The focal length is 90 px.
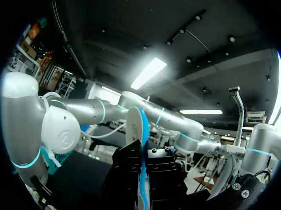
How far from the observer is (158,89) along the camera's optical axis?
3.543 meters

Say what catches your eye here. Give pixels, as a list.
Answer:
- insole (141, 135)

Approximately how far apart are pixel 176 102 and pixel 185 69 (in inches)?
78.14

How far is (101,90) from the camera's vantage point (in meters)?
4.448

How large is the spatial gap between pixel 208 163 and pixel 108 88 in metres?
5.843

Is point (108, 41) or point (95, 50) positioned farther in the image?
point (95, 50)

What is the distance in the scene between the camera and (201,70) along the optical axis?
171.0 centimetres

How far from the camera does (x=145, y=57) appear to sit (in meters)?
2.310

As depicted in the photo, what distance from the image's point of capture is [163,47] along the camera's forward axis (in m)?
1.806

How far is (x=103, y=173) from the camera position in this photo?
0.522m

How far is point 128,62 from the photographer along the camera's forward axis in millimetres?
2697

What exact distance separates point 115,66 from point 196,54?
2742 millimetres

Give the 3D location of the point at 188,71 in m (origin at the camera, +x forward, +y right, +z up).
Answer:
(2.087, 1.188, 0.942)

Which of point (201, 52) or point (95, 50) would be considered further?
point (95, 50)

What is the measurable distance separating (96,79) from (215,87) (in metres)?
5.296

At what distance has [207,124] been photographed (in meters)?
4.589

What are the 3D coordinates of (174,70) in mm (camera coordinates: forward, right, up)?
(2396, 911, 1056)

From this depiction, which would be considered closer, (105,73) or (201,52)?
(201,52)
